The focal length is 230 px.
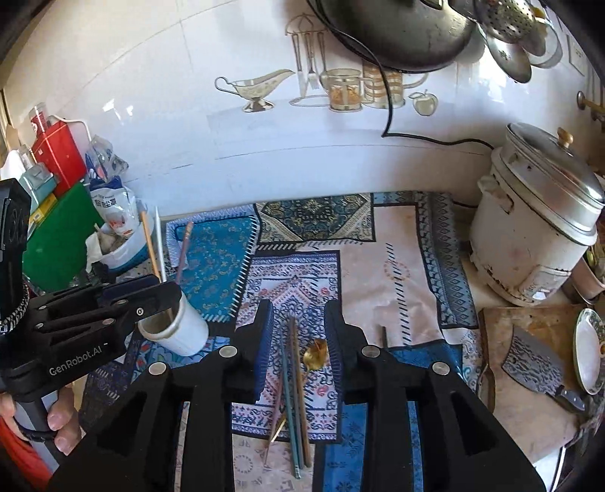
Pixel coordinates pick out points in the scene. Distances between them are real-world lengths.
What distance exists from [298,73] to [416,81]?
19.3 centimetres

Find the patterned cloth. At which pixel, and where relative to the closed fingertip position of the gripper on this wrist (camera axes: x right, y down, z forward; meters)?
(397, 273), offset (0.182, 0.004, 0.261)

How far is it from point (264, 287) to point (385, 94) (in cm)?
39.7

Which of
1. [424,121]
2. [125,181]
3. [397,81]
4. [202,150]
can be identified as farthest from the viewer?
[125,181]

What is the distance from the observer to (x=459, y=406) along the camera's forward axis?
0.156ft

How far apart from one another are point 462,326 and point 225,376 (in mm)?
379

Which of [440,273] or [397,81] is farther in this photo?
[440,273]

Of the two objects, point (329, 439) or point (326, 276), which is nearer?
point (329, 439)

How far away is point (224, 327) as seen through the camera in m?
0.371

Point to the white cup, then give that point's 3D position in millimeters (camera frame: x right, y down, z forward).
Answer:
[185, 333], at (-161, 122, 301)

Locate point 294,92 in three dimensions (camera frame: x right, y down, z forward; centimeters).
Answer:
(-0.2, -25.7, 31.8)

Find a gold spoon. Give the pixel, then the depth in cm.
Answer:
(316, 356), 31.1 cm

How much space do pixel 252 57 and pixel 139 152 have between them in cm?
32.6

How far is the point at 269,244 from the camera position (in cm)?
48.7

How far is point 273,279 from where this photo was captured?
1.398 ft

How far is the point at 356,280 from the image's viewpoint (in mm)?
399

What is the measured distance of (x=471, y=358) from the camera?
259mm

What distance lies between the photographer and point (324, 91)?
31.2 cm

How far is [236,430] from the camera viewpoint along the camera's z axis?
252mm

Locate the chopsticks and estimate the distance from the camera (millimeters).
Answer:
(295, 397), 276 millimeters

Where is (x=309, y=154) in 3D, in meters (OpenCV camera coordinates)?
(0.026, -0.175, 0.404)
